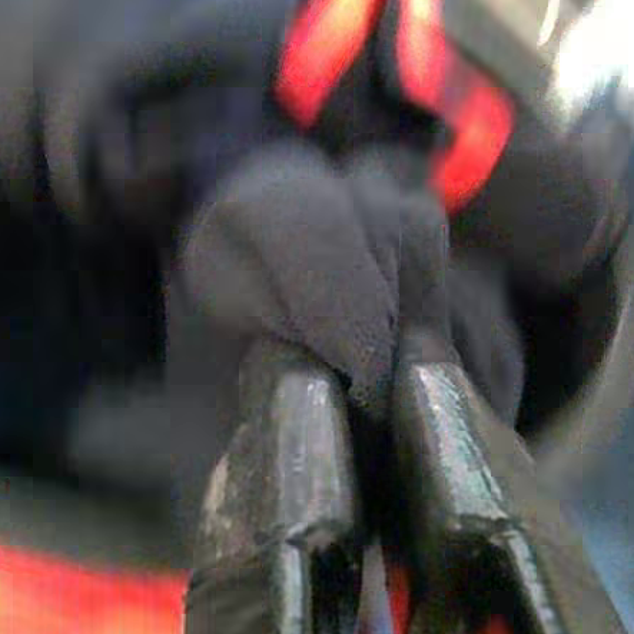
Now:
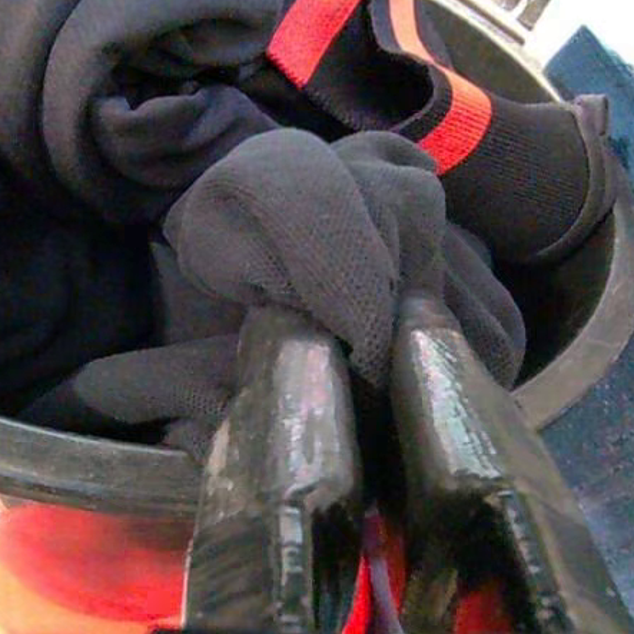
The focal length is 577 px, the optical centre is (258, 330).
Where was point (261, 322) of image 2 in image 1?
on the gripper
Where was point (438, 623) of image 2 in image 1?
on the gripper
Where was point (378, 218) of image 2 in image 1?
on the gripper
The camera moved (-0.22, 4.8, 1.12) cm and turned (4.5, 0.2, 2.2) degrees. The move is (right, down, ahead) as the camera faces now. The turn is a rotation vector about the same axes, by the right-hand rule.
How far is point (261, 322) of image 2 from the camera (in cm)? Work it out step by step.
Match in image 1: it moves with the camera, so can't triangulate
Depth ~ 7.5 cm
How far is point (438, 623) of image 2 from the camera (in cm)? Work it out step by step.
Match in image 1: it moves with the camera, so can't triangulate
Depth ~ 6.6 cm
